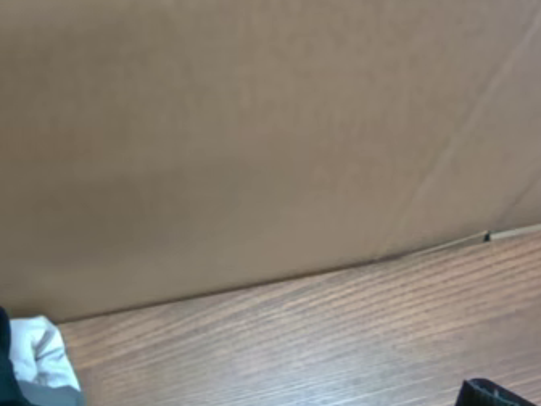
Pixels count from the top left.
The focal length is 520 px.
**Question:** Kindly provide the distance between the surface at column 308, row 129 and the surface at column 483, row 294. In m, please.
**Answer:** 0.303

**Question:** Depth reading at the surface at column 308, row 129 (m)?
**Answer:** 0.324

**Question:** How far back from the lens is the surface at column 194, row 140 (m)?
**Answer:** 0.299

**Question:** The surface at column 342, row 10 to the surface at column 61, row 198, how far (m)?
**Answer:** 0.190

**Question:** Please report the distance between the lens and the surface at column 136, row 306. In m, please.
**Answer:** 0.469

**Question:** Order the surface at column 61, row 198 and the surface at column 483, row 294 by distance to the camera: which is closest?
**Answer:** surface at column 61, row 198

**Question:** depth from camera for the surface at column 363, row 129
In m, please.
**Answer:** 0.340

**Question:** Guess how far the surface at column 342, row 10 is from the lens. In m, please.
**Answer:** 0.252

